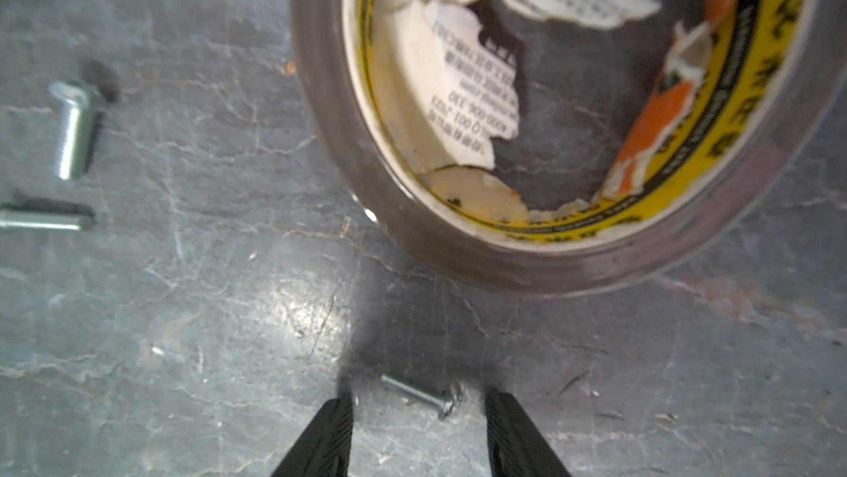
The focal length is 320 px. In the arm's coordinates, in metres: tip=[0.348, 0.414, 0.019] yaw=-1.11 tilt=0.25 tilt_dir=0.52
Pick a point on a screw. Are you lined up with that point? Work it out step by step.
Screw: pixel (82, 99)
Spot straight below the gripper: (420, 410)
Gap right in the image ~ -0.079 m
Gap up in the image ~ 0.084 m
Image right, in the arm's axes = (cos(yaw), sin(yaw)) = (cos(-1.11), sin(-1.11)) = (0.445, -0.896)
Image up, in the arm's axes = (-sin(yaw), cos(yaw)) = (0.896, 0.445)
Move = gap right * image right + gap up * image up = -0.079 * (0.445, -0.896) + 0.084 * (0.896, 0.445) = (0.040, 0.108) m
New position = tip + move = (0.348, 0.414) + (0.040, 0.108) = (0.388, 0.522) m
Length of the move = sqrt(0.040**2 + 0.108**2) = 0.115 m
Lined up (within 0.02 m)? 0.115 >= 0.02, so no
